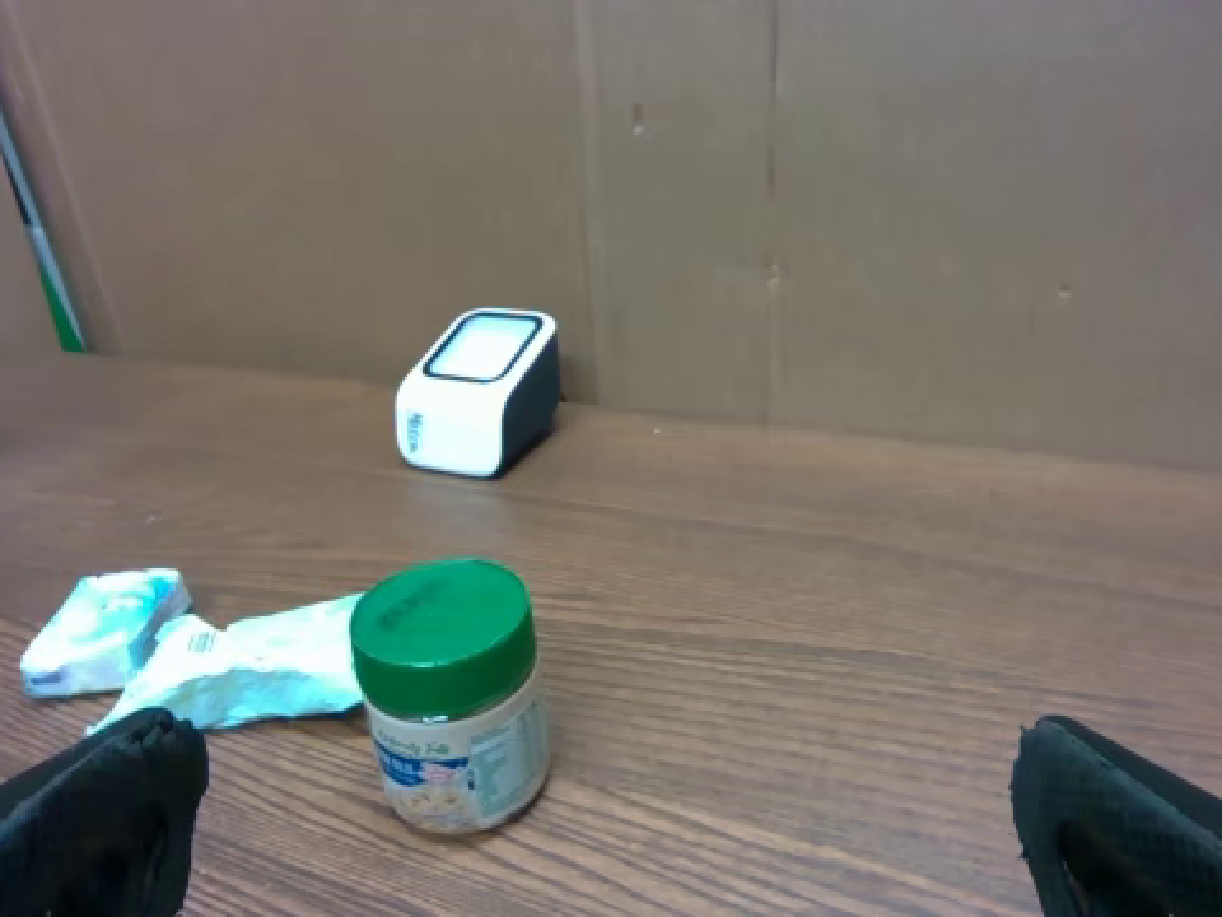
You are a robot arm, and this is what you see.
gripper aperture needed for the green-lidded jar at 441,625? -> 59mm.
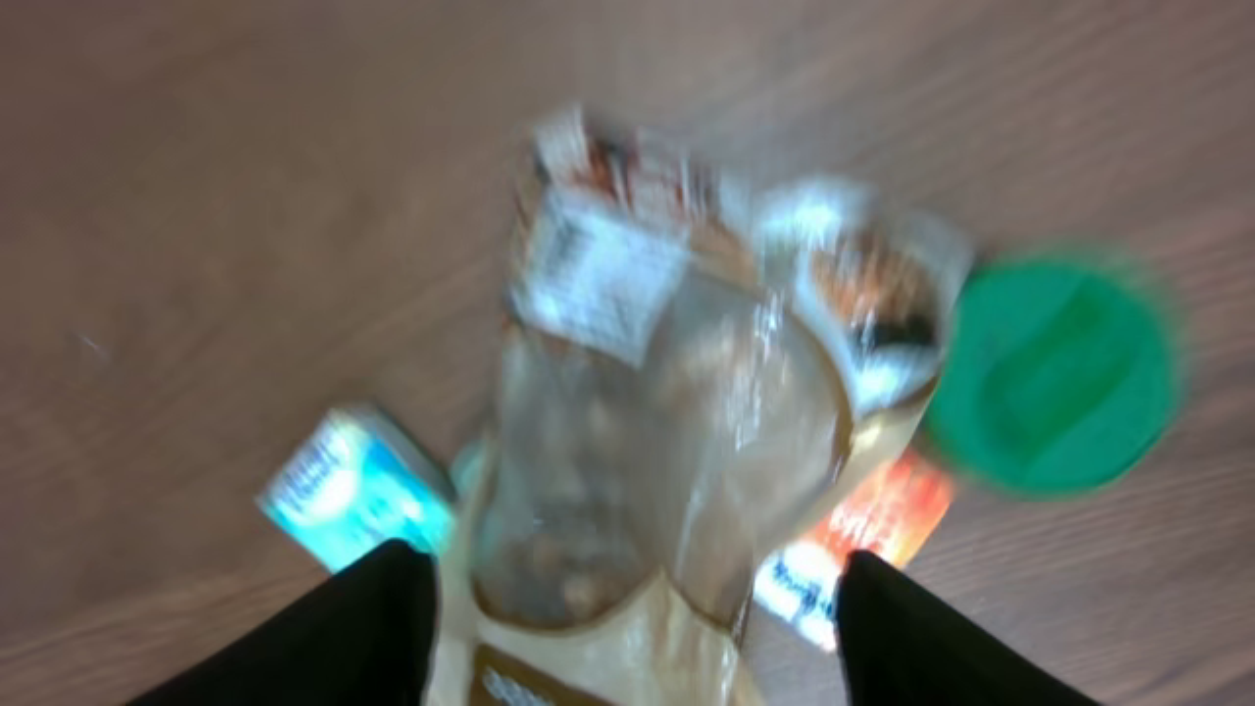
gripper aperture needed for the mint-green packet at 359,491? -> 64mm.
